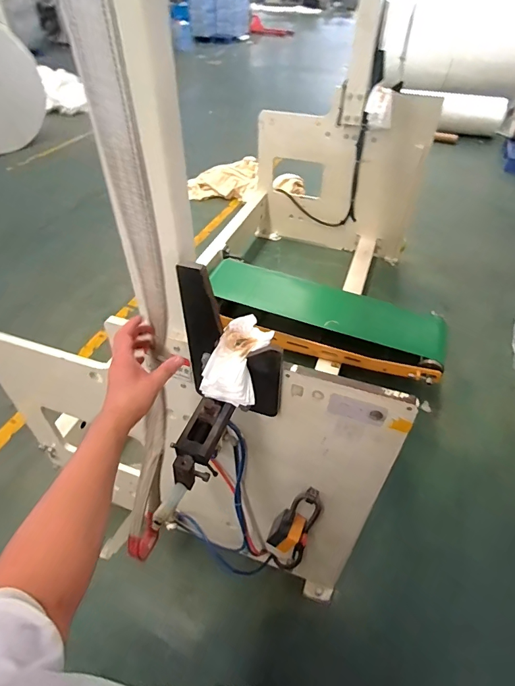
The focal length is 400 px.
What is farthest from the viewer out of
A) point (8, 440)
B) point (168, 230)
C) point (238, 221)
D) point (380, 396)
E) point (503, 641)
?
point (238, 221)

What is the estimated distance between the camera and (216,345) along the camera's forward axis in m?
0.773

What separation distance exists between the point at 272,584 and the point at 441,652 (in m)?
0.666

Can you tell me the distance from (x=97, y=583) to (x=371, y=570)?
3.613 feet

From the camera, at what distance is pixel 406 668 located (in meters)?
1.508

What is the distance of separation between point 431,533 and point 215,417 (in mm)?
1325

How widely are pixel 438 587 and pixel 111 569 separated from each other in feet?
4.238

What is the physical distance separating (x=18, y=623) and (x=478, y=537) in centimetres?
162.8

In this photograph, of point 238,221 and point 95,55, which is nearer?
point 95,55

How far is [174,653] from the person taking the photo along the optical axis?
1564mm

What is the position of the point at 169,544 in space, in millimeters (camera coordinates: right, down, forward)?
(-368, 841, 1670)

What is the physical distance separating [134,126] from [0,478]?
1951 millimetres

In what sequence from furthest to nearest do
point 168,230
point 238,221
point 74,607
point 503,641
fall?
point 238,221 → point 503,641 → point 168,230 → point 74,607

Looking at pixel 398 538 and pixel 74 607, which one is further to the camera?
pixel 398 538

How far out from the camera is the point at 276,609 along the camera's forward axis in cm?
152.5

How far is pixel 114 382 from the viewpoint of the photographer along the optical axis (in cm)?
56.9

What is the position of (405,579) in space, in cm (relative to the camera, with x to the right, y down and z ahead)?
(58.7, 94.0, 158.5)

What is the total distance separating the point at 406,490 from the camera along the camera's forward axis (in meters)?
1.851

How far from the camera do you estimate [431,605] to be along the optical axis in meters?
1.526

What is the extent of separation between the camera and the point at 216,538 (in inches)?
59.06

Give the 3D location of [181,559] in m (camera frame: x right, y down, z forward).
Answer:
(-0.316, 0.898, 1.658)

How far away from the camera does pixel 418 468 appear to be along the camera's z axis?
2117 millimetres

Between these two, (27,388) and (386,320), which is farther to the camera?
(386,320)
